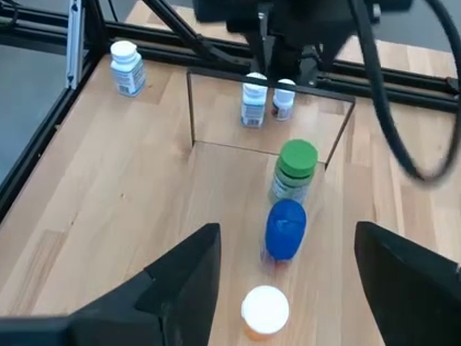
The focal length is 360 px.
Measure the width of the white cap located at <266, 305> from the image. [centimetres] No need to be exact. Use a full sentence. The true width of the white cap located at <266, 305> is 4 centimetres.
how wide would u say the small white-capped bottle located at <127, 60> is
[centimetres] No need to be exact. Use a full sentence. The span of the small white-capped bottle located at <127, 60> from edge to edge is 5 centimetres.
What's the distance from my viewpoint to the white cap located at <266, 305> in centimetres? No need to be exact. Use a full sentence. The camera depth at the white cap located at <266, 305> is 35 centimetres.
